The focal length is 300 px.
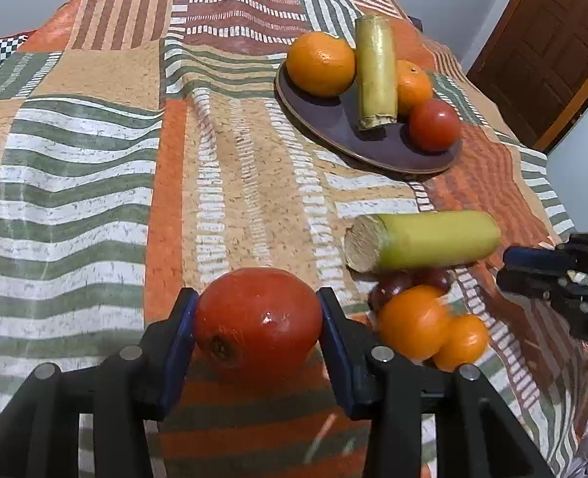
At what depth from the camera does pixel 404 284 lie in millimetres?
162

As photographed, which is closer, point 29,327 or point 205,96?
point 29,327

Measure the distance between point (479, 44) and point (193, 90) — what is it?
234.0 cm

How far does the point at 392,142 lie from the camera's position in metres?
0.255

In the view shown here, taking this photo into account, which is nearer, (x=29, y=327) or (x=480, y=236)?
(x=29, y=327)

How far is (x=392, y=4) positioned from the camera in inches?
18.12

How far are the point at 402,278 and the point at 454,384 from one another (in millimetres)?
98

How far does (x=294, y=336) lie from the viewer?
3.70 inches

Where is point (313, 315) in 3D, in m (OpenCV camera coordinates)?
(0.007, 0.026, 0.101)

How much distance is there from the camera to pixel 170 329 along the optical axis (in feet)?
0.287

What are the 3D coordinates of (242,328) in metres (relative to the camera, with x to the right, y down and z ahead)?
(-0.015, 0.028, 0.090)

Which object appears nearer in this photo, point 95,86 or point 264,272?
point 264,272

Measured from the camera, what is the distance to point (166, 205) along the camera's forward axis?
165 mm

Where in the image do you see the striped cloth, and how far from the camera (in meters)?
(75, 177), 0.159 meters

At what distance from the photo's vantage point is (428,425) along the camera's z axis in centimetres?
12.6

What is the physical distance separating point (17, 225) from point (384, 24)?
0.328 meters

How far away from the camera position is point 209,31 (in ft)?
0.919

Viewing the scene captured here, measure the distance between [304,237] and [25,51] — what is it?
0.361 metres
